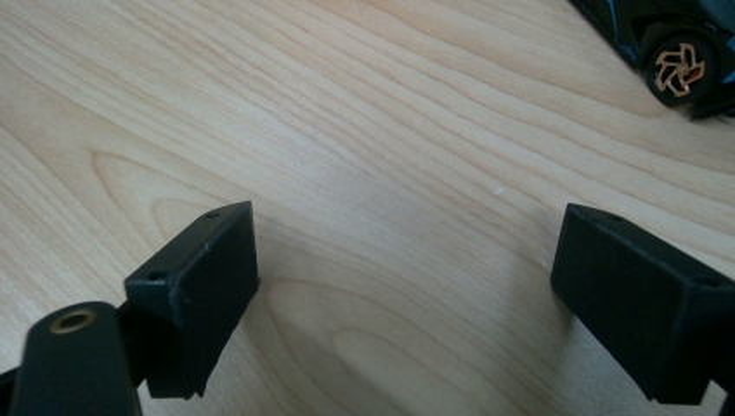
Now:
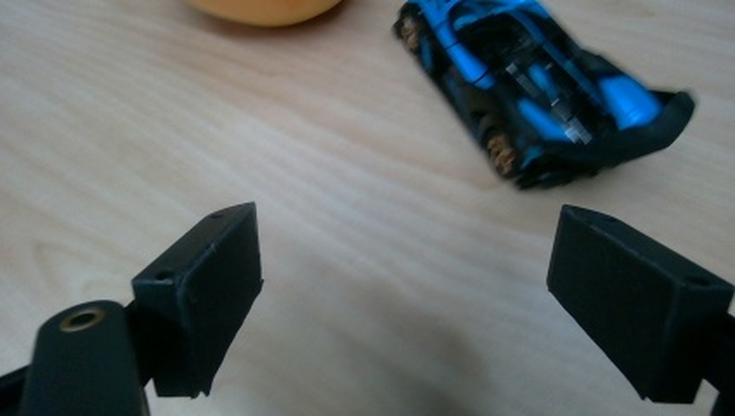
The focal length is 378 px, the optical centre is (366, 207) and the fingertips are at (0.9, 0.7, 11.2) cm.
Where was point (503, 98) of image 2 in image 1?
out of view
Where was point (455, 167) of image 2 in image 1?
[605, 88]
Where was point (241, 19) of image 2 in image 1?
out of view
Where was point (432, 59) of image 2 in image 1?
out of view
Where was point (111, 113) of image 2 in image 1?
[174, 9]
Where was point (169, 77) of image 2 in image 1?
out of view
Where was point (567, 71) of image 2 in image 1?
out of view
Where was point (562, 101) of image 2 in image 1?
out of view
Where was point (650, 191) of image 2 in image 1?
out of view
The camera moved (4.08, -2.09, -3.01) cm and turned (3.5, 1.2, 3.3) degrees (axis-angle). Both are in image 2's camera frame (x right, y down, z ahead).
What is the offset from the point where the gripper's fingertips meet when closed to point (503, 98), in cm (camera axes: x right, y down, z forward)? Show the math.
In image 1: out of view, so can't triangulate
Estimated depth ≈ 15.3 cm
Right of the camera = (x - centre x) × depth / focal length = (503 - 366) × 15.3 / 378 = 5.5 cm
Down from the camera = (y - centre y) × depth / focal length = (98 - 207) × 15.3 / 378 = -4.4 cm
Offset = (right, down, depth) - fingertips = (5.5, -4.4, 15.3) - (0.9, 0.7, 11.2) = (4.6, -5.1, 4.1) cm
If I closed now, would that point be between the fingertips? no
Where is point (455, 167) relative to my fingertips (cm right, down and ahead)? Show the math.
In image 1: (605, 88)
Lens distortion: small
With the camera's turn undone = (605, 88) rotated by (-3.5, -1.2, -3.3) degrees = (584, 101)
Disparity in x = 584 - 455 = 129 px
Pixels from centre = 584 - 366 = 218 px
Depth = (focal length × move right - pixels from centre × move ahead) / disparity = (378 × 4.08 - 218 × (-3.01)) / 129 = (1542.24 - (-656.18)) / 129 = 2198.42 / 129 = 17.0 cm
Right of the camera = (x - centre x) × depth / focal length = (455 - 366) × 17.0 / 378 = 4.0 cm
Down from the camera = (y - centre y) × depth / focal length = (167 - 207) × 17.0 / 378 = -1.8 cm
Offset = (right, down, depth) - fingertips = (4.0, -1.8, 17.0) - (0.9, 0.7, 11.2) = (3.1, -2.5, 5.8) cm
If I closed now, would that point be between the fingertips? no
